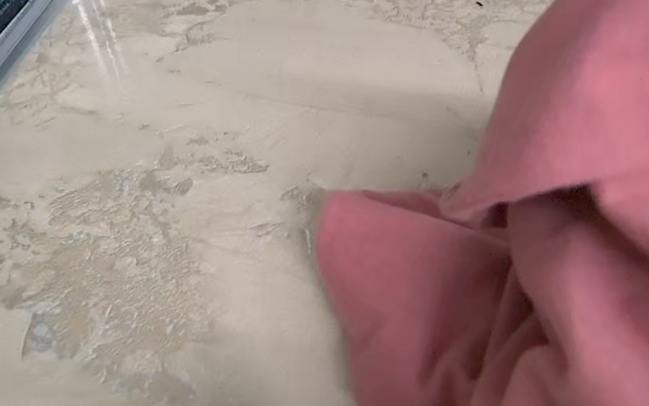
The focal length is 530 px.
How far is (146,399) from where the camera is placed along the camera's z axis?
184 millimetres

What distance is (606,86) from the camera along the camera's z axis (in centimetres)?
10.7

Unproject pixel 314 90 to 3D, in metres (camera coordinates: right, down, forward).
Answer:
(-0.007, -0.056, 0.288)

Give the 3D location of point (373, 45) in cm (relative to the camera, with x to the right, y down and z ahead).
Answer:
(2.7, -8.4, 31.4)

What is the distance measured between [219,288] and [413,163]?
10.7cm

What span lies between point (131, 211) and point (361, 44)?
0.160m

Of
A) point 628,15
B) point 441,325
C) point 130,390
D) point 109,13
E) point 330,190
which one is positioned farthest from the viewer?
point 109,13

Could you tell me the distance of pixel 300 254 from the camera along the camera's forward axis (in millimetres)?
224

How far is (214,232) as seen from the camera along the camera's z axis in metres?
0.230

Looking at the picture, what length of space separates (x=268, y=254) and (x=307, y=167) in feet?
0.164

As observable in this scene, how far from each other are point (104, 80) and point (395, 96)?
160 millimetres

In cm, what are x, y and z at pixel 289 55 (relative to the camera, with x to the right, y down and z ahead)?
(-2.2, -7.8, 30.8)

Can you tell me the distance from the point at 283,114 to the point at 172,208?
76 millimetres

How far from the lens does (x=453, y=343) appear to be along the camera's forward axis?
0.526ft

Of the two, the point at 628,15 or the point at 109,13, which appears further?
the point at 109,13

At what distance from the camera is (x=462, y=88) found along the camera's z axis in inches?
11.44

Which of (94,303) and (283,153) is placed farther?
(283,153)

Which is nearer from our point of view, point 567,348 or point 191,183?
point 567,348

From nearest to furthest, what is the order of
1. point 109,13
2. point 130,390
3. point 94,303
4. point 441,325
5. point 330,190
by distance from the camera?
point 441,325
point 130,390
point 94,303
point 330,190
point 109,13

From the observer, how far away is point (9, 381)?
18.6cm

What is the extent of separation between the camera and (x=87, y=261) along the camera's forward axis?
21.9cm

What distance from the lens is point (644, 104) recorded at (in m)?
0.108

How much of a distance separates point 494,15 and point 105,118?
23.2 cm
